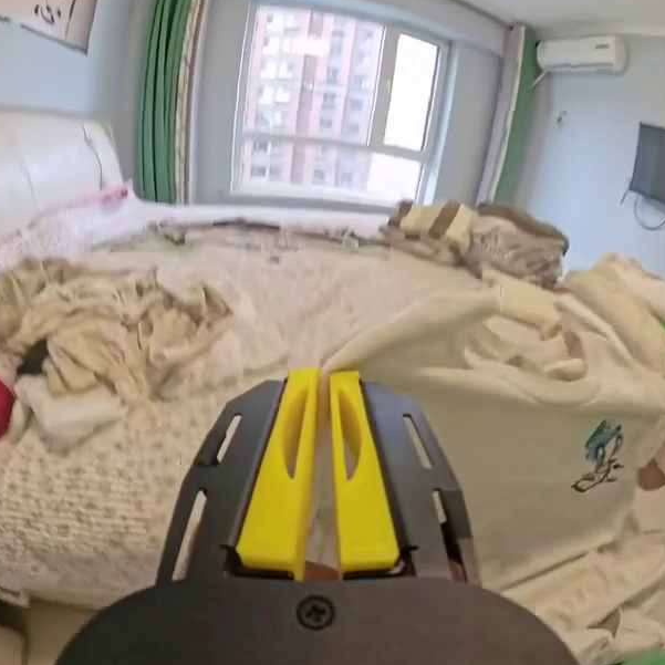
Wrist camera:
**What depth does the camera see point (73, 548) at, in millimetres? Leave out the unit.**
210

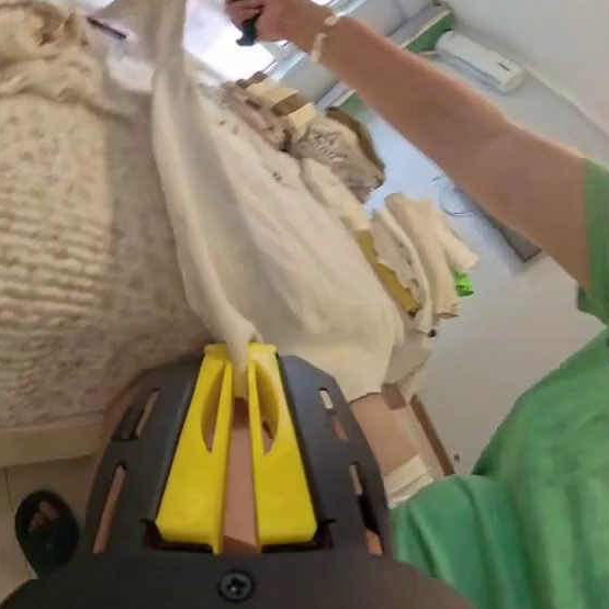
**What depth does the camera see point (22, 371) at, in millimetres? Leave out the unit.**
144

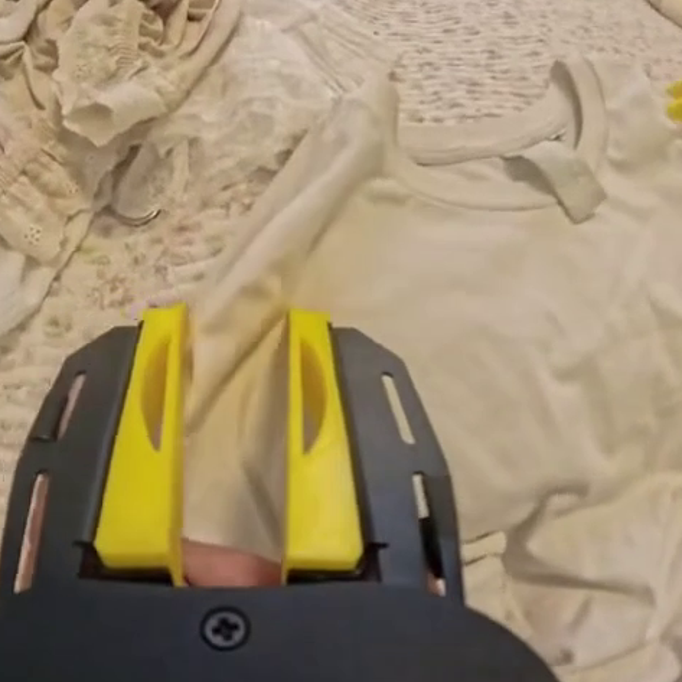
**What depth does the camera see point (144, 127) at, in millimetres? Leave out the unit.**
170

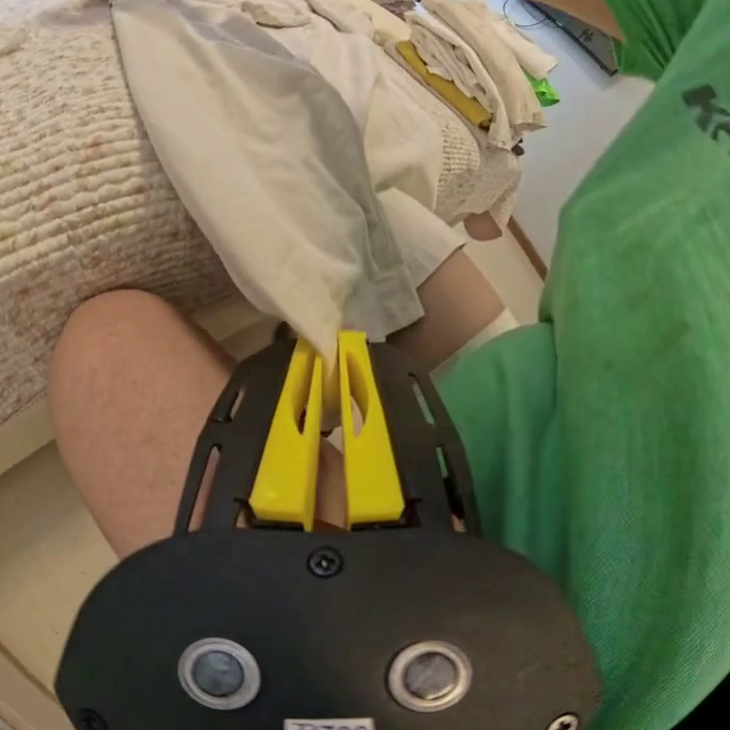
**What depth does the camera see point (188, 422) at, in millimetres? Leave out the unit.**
123

